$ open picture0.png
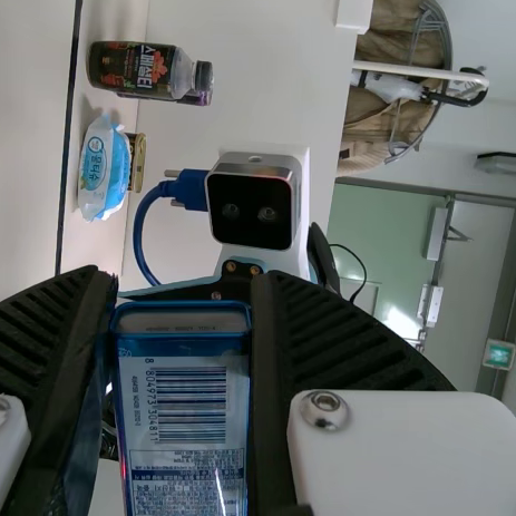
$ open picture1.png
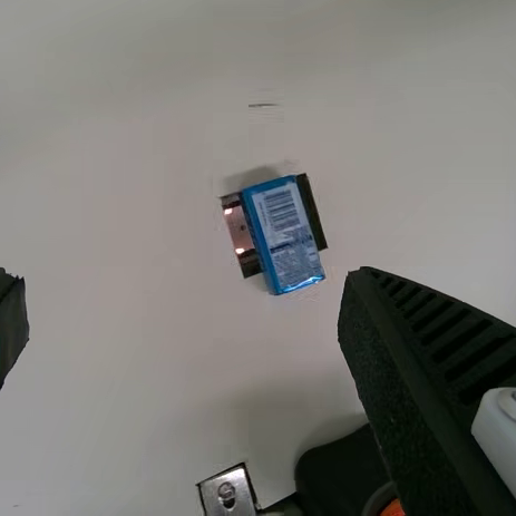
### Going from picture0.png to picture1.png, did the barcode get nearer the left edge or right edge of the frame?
right edge

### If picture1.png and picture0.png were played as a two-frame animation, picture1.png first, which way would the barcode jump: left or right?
left

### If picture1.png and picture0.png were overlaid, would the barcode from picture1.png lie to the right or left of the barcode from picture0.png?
right

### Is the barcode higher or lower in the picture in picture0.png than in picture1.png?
lower

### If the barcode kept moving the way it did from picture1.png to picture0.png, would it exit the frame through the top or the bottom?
the bottom

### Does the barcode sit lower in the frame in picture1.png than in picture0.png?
no

